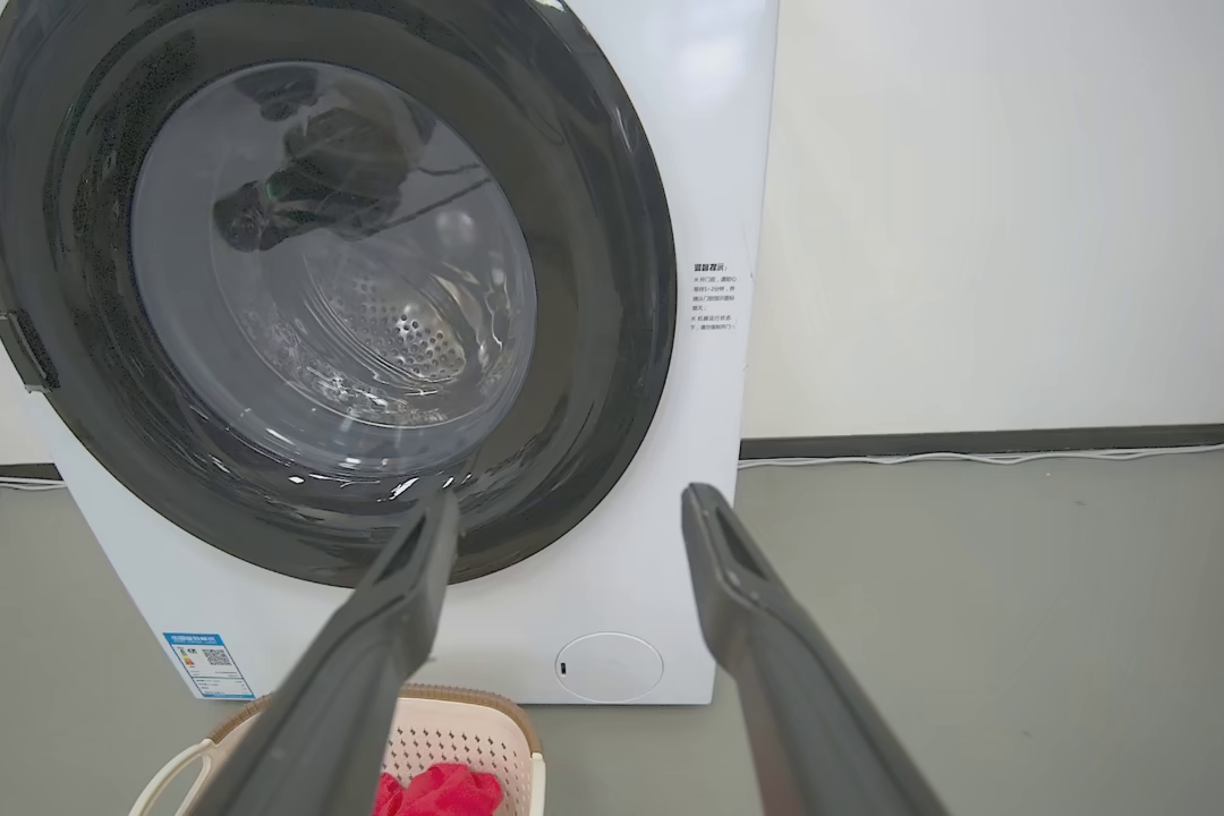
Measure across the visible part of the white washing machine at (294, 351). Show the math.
Real span ≈ 52.4 cm
Edges: (8, 351), (744, 351)
Span in pixels = 744 - 8 = 736 px
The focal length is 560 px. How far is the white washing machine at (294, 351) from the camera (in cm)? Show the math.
Distance from the camera = focal length × real span / span in pixels = 560 × 52.4 / 736 = 39.9 cm
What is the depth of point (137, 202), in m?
0.377
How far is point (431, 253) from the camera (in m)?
0.415
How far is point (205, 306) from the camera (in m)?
0.435
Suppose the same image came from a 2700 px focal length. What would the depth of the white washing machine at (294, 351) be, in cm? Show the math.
Distance from the camera = focal length × real span / span in pixels = 2700 × 52.4 / 736 = 192.2 cm
